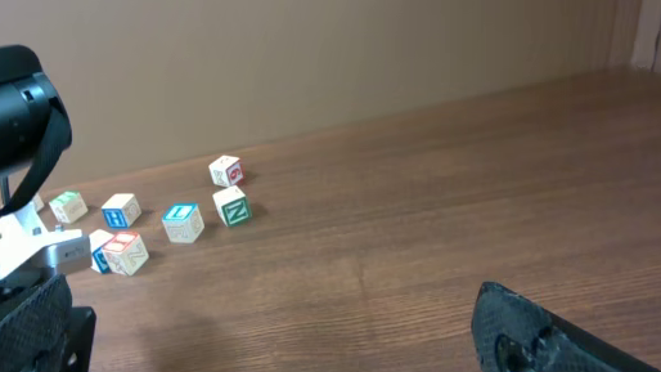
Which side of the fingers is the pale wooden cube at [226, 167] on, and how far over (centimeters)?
6 centimeters left
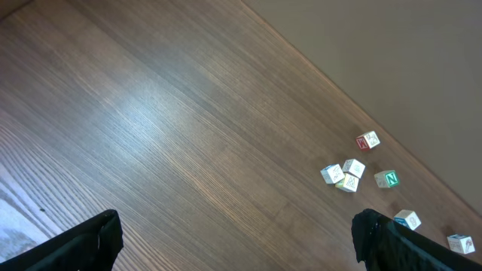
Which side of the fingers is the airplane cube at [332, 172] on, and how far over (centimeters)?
18 centimeters right
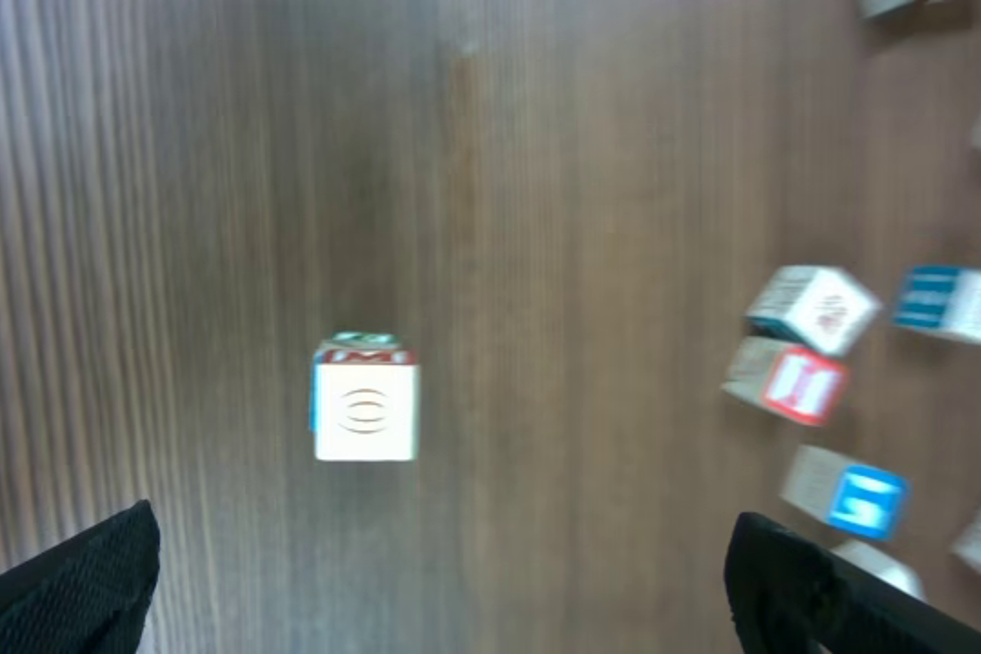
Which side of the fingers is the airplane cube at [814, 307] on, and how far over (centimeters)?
17 centimeters right
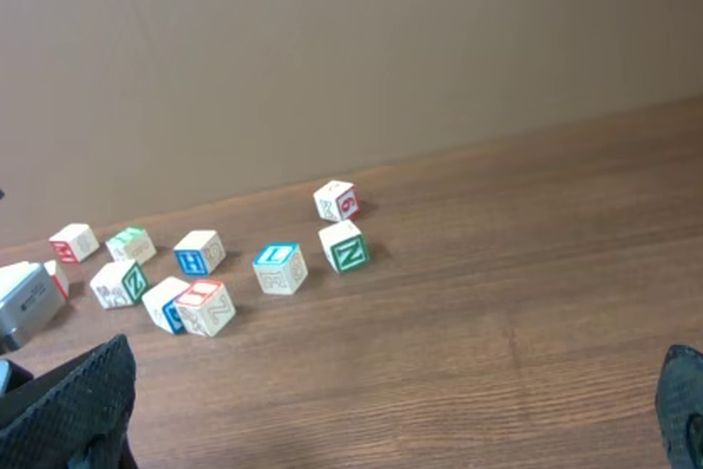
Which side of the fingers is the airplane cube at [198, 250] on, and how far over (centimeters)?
18 centimeters left
